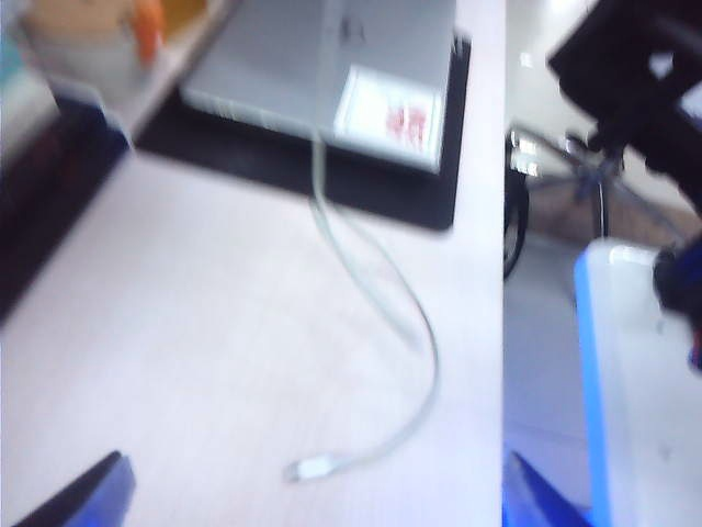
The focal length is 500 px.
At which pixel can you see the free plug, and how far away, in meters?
[309,471], 0.291 meters

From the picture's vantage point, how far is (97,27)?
1.172ft

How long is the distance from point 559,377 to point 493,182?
80.1 cm

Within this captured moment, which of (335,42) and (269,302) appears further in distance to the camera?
(335,42)

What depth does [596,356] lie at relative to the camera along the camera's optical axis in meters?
0.377

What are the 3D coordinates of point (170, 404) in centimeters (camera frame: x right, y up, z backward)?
(-11.2, -8.3, -29.6)

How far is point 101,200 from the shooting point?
0.368m

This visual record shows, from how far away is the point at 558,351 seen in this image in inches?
45.42

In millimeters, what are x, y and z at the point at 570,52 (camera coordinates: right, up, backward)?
(432, 436, -1027)

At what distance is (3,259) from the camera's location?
0.978ft

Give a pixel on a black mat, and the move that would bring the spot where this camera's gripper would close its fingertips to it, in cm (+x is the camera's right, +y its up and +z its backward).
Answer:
(412, 195), offset (5.4, 9.7, -33.2)

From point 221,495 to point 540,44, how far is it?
1.990m

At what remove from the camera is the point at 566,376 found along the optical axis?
112.2 centimetres

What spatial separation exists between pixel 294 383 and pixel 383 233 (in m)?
0.145

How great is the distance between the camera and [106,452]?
0.905 ft

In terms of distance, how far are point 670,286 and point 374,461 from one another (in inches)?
10.35

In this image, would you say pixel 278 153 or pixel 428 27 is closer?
pixel 278 153

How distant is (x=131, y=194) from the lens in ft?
1.232

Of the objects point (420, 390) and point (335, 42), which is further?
point (335, 42)
